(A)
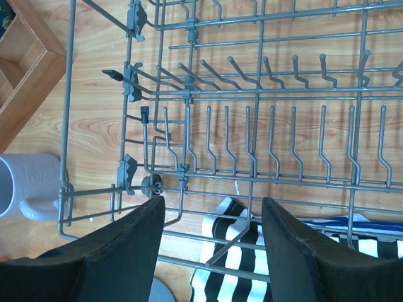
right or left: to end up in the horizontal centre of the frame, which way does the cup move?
right
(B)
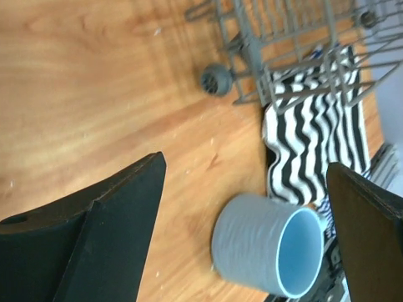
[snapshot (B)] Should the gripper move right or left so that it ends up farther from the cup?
left
